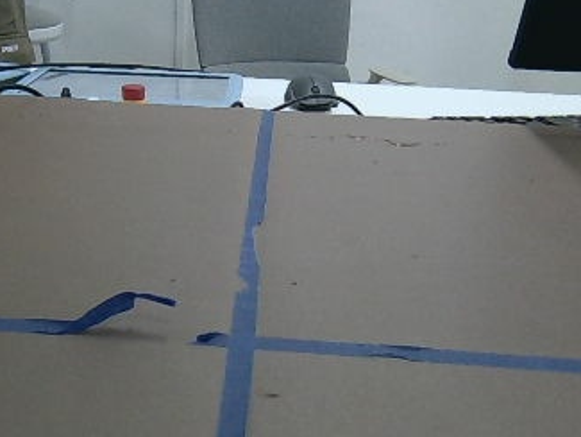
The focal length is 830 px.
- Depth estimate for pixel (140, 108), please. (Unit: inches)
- 26.6 in
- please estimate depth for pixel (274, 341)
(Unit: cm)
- 32.5 cm
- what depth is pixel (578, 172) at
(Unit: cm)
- 58.5 cm
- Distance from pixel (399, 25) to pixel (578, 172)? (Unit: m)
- 2.079 m
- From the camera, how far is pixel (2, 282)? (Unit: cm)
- 35.5 cm
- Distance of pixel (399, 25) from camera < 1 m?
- no
